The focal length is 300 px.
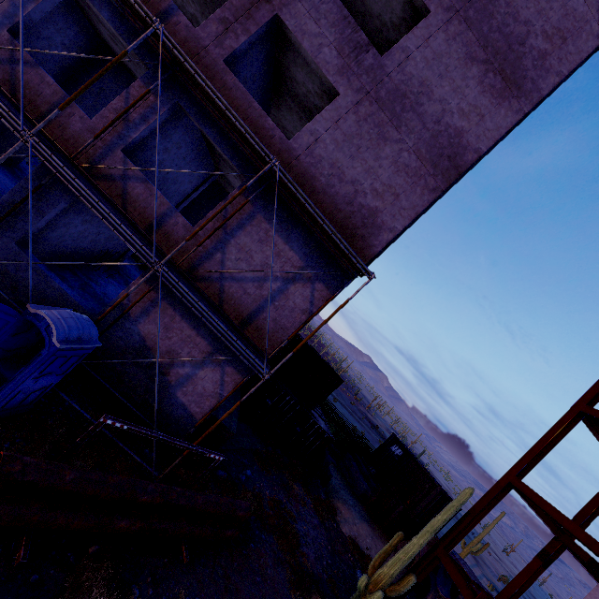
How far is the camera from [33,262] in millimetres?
8477

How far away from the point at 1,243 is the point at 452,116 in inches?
565

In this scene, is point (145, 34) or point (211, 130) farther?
point (211, 130)

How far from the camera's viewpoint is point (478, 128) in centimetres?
1013

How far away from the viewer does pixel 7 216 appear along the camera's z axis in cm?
829

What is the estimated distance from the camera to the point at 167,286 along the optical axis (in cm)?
921

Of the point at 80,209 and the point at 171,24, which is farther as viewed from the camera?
the point at 80,209

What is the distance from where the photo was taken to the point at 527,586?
12.4 meters

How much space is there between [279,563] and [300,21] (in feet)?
56.0

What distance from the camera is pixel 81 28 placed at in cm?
1388

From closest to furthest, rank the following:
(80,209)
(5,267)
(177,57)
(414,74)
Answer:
1. (177,57)
2. (5,267)
3. (414,74)
4. (80,209)

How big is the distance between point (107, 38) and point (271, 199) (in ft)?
39.2

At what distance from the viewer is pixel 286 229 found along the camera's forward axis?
9555 millimetres

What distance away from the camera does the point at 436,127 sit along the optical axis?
993 cm

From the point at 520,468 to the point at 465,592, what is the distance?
15.8 feet

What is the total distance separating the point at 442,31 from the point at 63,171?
11.9m

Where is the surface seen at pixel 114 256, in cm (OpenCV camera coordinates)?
(-974, -225, 1579)

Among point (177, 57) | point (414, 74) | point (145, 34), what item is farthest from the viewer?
point (414, 74)

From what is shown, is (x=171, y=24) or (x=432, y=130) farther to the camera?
(x=432, y=130)

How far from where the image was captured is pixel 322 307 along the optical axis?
967 centimetres

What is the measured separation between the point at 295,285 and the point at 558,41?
12.3m

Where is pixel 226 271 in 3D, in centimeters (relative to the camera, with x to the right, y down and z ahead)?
(-227, -85, 923)

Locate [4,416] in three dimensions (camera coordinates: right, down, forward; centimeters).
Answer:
(-627, 247, 636)
